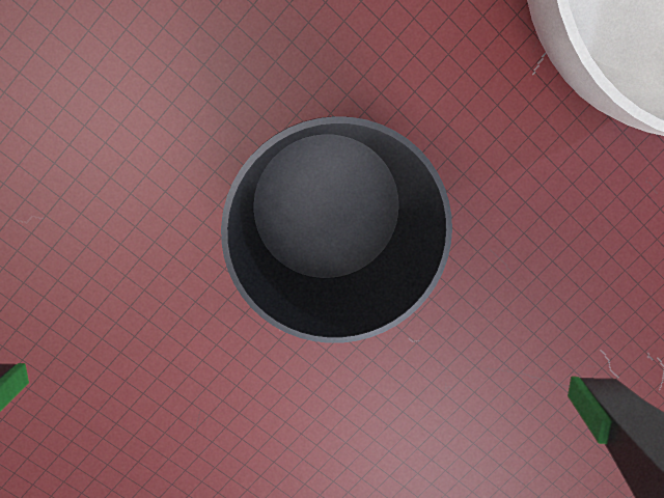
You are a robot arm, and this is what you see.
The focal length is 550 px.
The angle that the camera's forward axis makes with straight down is 15 deg.
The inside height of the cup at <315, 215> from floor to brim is 5.0 cm.
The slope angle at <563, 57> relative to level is 86 deg.
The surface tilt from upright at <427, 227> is 5 deg.
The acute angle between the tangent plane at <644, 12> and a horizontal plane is 0 deg.
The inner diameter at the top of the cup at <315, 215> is 7.2 cm.
